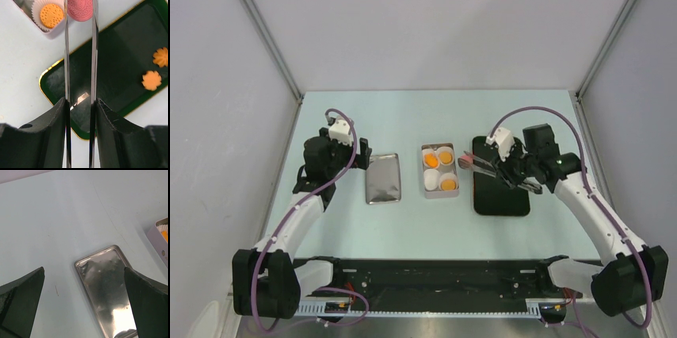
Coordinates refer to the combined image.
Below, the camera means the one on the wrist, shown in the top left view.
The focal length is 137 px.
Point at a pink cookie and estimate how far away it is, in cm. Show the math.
Position in the image: (80, 9)
Opposite edges: (67, 10), (92, 10)
Size in the image = 92 − 67 = 25 px
Physical size ≈ 2.9 cm
Depth = focal length × physical size / size in the image = 137 × 2.9 / 25 = 15.9 cm
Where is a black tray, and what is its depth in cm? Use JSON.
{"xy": [126, 31], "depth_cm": 29.6}
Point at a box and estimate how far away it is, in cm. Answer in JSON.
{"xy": [50, 32], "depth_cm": 24.7}
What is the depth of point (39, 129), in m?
0.067
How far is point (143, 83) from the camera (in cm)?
29.8
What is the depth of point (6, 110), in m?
0.304
